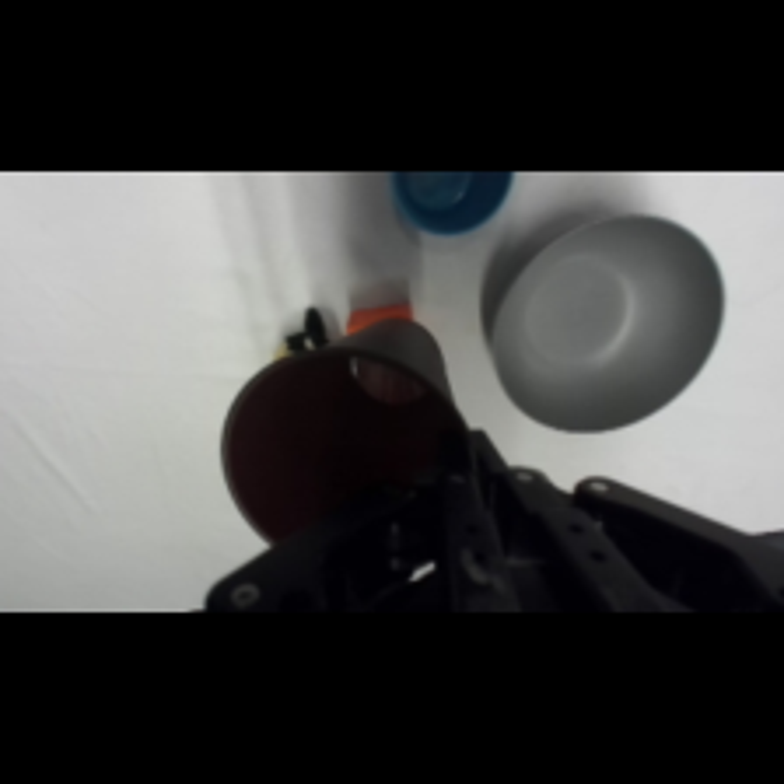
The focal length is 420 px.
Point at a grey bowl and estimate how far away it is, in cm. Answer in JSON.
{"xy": [610, 323], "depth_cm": 38.0}
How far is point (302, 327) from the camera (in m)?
0.39
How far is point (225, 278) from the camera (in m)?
0.37
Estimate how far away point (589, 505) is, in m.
0.11
